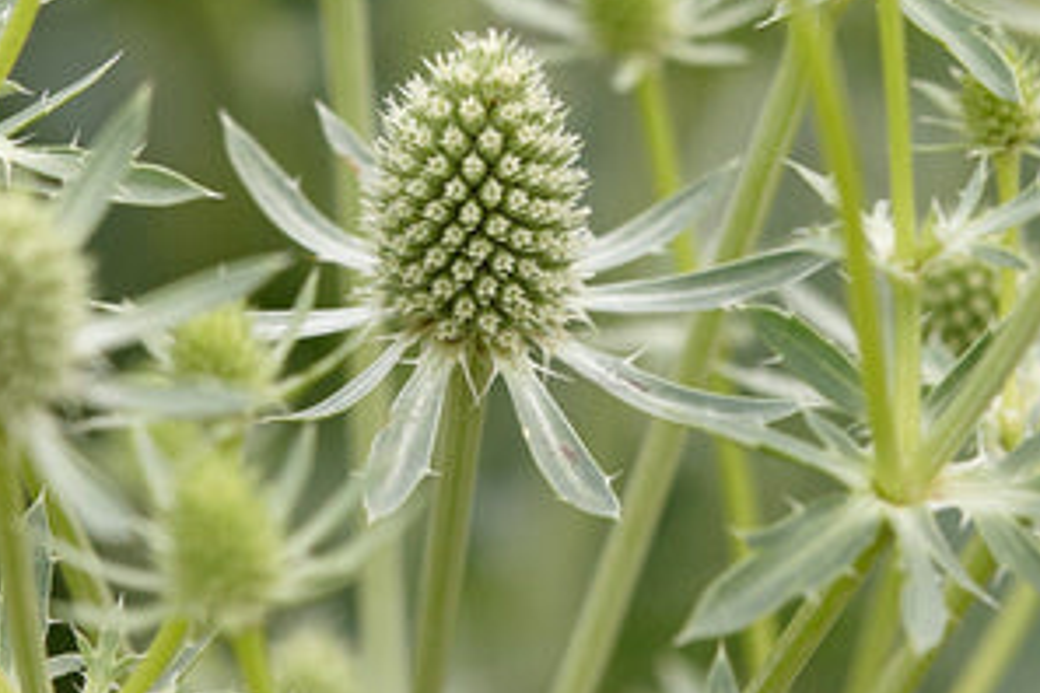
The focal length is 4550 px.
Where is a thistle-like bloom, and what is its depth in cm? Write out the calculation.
Position in the image: (498, 267)
Edge pixels: (225, 127), (744, 428)
Apparent size = √((744 - 225)² + (428 - 127)²) = 600 px
True size ≈ 3.5 cm
Distance = focal length · true size / apparent size = 4550 · 3.5 / 600 = 26.5 cm
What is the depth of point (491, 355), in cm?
26.7
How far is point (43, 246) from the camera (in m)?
0.23
